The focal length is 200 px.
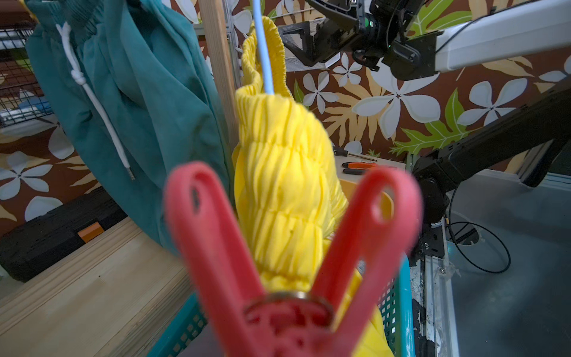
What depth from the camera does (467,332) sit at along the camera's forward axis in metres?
0.307

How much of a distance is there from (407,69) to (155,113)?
36.7cm

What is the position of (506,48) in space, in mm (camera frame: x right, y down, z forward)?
(300, -162, 271)

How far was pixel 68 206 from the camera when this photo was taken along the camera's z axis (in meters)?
0.478

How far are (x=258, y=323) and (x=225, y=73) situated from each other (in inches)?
17.76

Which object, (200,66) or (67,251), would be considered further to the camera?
(67,251)

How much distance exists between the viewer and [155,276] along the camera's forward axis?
1.300 feet

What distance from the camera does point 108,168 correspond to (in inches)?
13.39

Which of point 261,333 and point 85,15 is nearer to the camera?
point 261,333

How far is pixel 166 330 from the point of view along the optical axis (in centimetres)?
23.4

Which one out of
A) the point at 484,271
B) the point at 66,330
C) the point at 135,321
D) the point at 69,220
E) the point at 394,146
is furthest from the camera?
the point at 394,146

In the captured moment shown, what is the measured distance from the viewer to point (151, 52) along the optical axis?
0.161 metres

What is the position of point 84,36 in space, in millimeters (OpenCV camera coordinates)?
(-218, -143, 218)

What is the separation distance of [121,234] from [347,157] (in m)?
0.673

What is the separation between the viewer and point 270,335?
63 mm

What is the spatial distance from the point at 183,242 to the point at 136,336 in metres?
0.361

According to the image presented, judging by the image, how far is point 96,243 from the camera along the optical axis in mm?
414

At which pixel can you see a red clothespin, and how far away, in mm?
[288, 334], 63 mm
